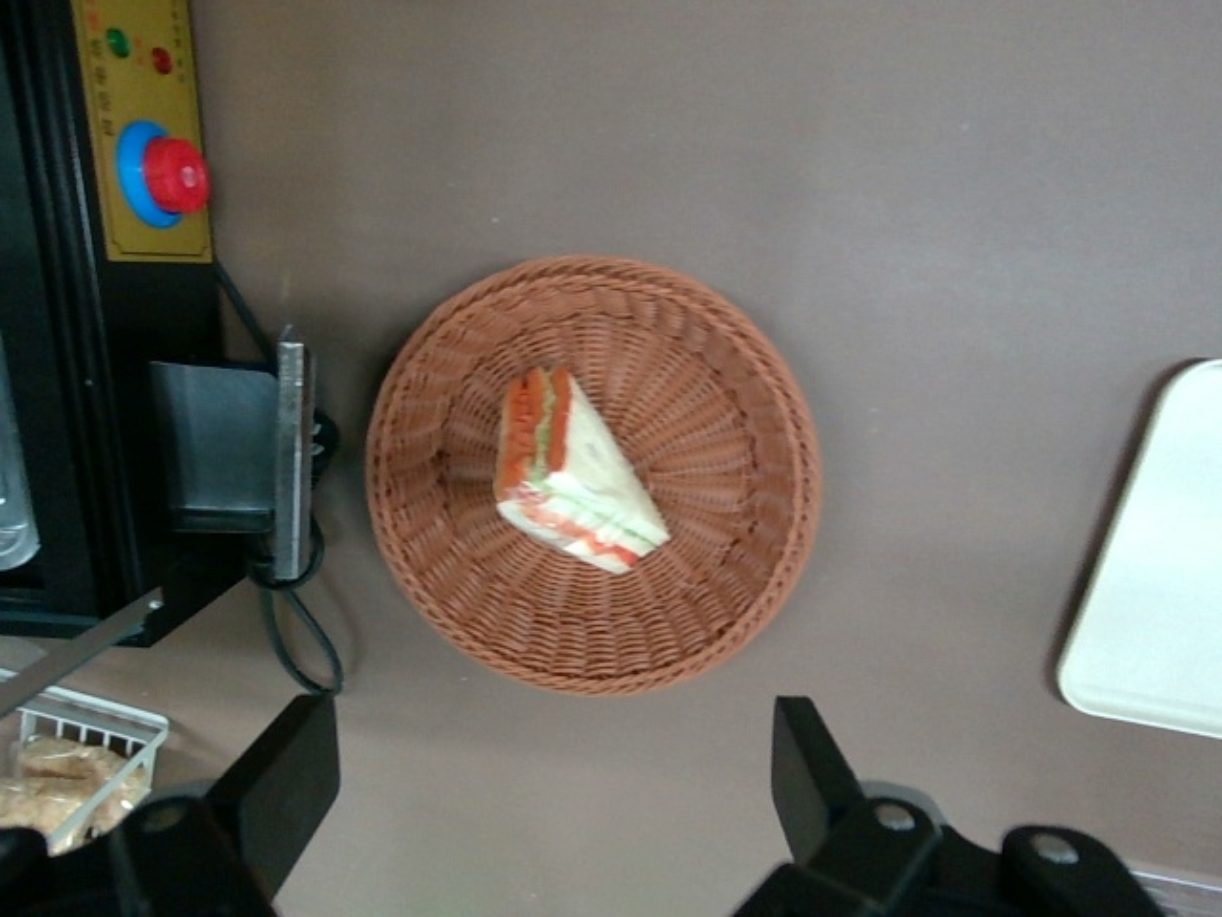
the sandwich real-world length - 5.7 in
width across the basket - 11.5 in
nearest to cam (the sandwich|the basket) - The sandwich
